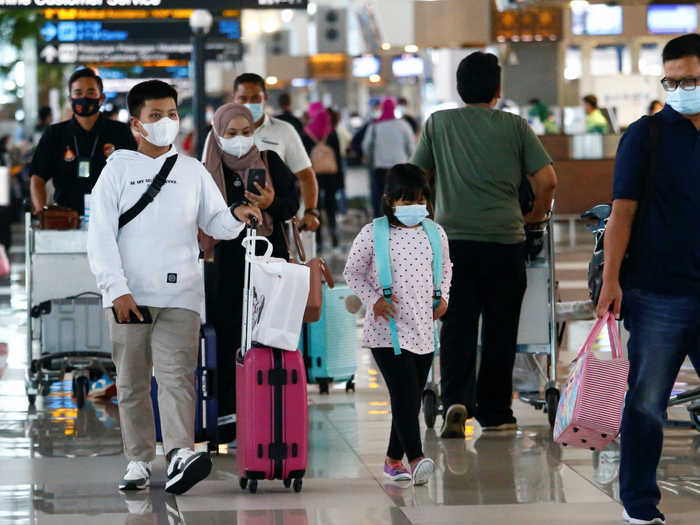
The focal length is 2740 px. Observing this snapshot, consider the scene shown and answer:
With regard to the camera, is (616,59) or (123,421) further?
(616,59)

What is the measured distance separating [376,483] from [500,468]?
0.81 meters

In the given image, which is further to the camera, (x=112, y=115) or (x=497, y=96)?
(x=112, y=115)

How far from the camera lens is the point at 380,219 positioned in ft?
39.5

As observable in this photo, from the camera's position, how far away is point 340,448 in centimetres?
1375

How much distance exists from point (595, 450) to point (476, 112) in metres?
1.80

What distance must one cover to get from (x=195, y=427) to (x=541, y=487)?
208cm

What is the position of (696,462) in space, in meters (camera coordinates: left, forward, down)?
(-1.64, 12.95, 0.95)

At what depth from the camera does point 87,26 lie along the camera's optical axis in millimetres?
37402

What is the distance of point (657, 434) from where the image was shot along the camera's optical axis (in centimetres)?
1016

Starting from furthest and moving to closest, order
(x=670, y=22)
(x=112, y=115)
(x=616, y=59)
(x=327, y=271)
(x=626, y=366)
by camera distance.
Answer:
(x=616, y=59) → (x=670, y=22) → (x=112, y=115) → (x=327, y=271) → (x=626, y=366)

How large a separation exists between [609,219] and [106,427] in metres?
5.55

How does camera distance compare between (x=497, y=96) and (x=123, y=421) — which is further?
(x=497, y=96)

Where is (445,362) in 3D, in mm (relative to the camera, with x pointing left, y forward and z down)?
(-487, 14012, 511)

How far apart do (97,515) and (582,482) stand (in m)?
2.35

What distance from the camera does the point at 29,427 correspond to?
14.9 meters

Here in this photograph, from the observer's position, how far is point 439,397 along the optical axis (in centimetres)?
1527

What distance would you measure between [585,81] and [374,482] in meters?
51.6

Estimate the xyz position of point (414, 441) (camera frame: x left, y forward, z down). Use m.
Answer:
(-0.28, 11.76, 0.77)

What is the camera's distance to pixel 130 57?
39.7 m

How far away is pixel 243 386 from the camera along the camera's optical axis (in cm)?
1142

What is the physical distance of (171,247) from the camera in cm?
1132

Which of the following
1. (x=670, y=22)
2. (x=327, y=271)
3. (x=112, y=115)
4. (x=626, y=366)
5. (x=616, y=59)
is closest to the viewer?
(x=626, y=366)
